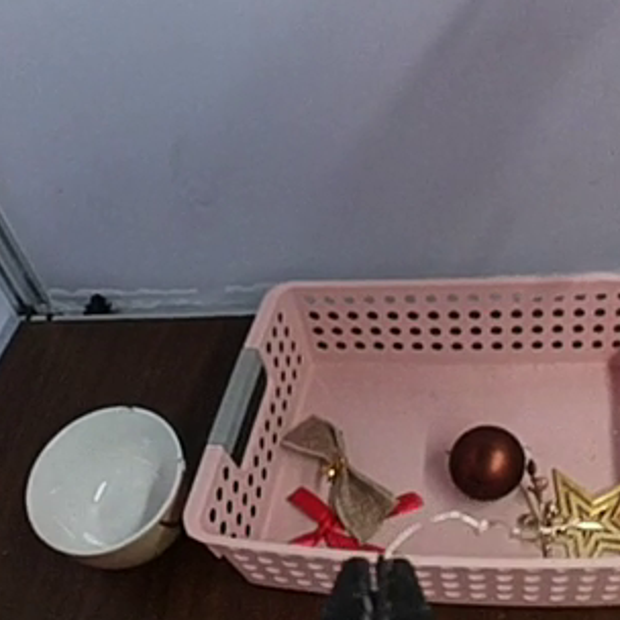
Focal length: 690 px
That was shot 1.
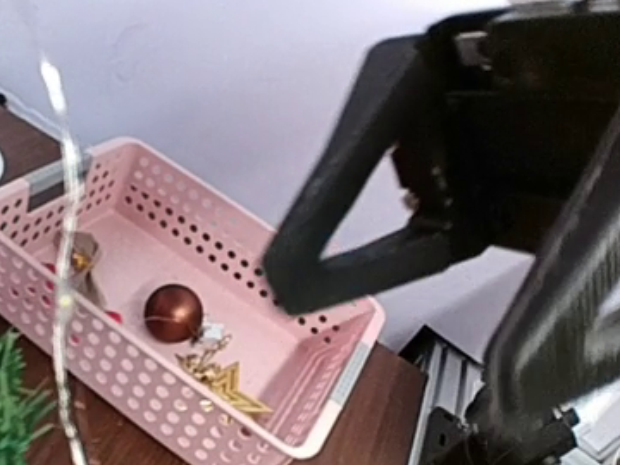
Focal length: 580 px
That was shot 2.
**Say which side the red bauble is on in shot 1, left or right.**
right

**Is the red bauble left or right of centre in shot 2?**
left

